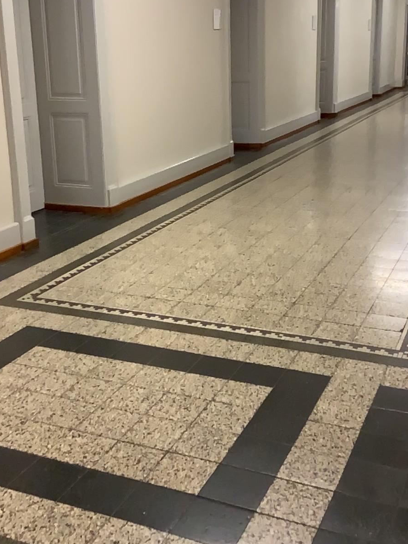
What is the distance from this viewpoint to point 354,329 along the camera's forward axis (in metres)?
3.67

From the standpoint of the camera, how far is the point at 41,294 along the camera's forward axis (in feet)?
14.0

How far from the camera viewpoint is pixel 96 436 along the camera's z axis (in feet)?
9.05

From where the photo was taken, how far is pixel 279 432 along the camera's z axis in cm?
277

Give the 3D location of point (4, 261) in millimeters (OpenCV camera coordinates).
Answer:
(-1356, -77, 4942)

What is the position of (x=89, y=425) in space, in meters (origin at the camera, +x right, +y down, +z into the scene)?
(-0.44, 0.58, 2.83)

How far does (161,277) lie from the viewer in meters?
4.51

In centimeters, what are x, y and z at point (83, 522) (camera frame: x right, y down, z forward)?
(-37, 76, 228)

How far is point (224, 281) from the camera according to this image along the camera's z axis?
4.41 metres

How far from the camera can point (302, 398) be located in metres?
3.02

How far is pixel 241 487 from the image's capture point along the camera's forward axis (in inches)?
96.3

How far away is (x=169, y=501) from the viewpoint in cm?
238
